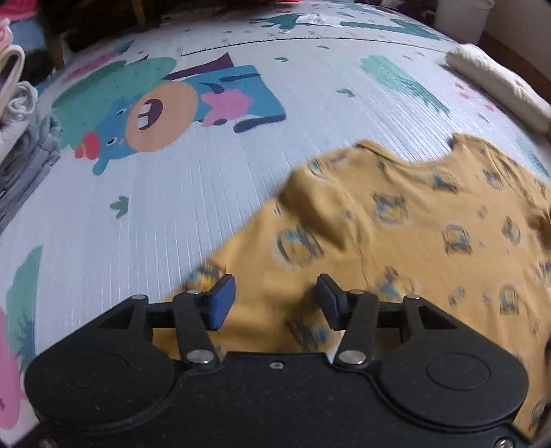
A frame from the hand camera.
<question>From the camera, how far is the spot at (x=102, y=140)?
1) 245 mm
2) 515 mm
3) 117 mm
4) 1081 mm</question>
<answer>1</answer>
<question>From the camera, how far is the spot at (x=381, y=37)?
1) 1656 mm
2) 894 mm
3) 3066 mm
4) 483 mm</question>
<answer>4</answer>
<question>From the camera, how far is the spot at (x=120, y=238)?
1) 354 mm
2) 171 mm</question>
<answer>2</answer>
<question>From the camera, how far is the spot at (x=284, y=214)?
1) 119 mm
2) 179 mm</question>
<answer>2</answer>
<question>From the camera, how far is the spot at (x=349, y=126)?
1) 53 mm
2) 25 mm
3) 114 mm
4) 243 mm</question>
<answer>4</answer>
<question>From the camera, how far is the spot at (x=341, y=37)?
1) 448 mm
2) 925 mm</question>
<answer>1</answer>
